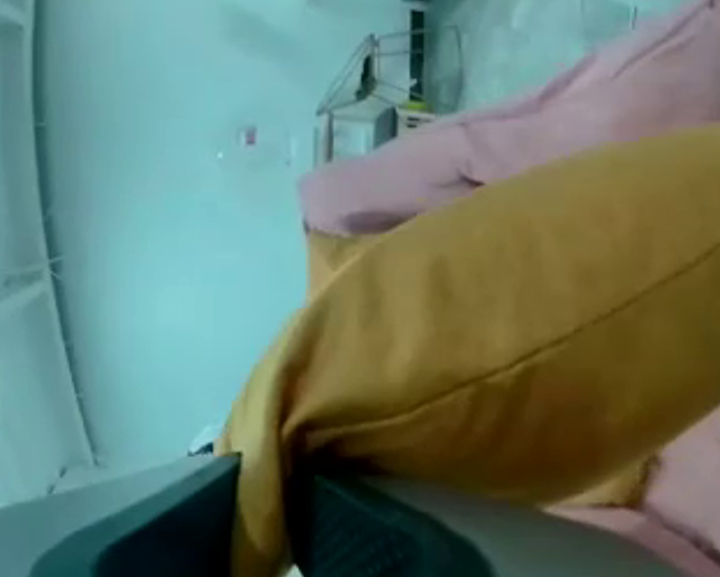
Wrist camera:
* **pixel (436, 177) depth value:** 0.51 m
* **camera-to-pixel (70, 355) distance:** 2.20 m
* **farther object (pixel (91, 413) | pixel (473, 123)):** Pixel (91, 413)
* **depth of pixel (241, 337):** 2.42 m
